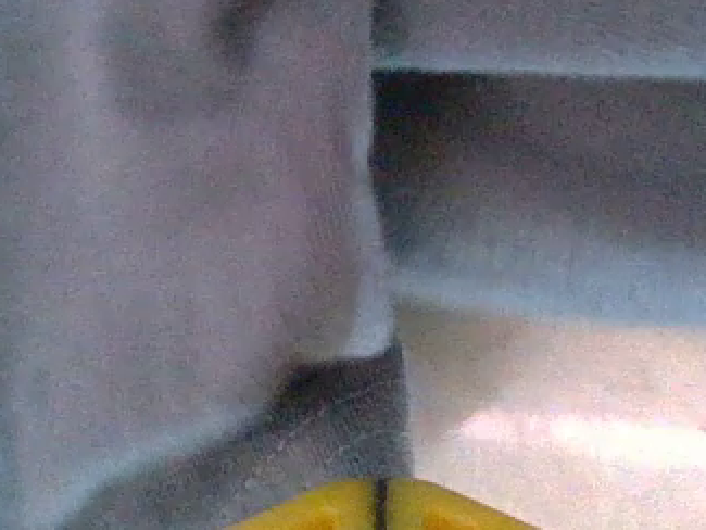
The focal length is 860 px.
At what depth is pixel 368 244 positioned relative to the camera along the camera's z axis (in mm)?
109

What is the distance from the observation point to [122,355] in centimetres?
12.2

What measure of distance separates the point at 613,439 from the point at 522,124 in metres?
0.049

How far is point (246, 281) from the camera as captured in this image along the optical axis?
0.113 metres

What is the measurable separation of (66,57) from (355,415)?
0.064m

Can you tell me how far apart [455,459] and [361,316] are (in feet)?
0.129

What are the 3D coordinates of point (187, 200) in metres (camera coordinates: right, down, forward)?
(-0.022, -0.009, 0.113)

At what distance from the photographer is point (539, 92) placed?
11.0 centimetres

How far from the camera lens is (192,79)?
0.110 metres

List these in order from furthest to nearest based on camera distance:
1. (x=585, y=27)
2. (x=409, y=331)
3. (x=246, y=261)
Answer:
(x=409, y=331) → (x=246, y=261) → (x=585, y=27)

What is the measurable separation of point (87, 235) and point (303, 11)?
0.148ft

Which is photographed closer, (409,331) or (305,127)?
(305,127)

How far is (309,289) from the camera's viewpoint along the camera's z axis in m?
0.111

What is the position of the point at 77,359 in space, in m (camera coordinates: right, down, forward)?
(-0.040, 0.014, 0.125)

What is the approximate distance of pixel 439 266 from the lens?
0.118 meters

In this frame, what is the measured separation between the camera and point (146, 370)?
0.120 meters

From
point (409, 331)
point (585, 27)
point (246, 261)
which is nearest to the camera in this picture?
point (585, 27)

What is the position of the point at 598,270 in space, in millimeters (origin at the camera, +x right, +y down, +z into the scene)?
(32, 1, 109)

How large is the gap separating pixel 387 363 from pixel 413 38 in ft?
0.144

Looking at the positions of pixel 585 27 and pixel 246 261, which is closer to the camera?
pixel 585 27

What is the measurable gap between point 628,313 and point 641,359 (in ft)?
0.035

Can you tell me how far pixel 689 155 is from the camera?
0.104 metres

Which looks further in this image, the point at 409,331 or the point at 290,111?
the point at 409,331
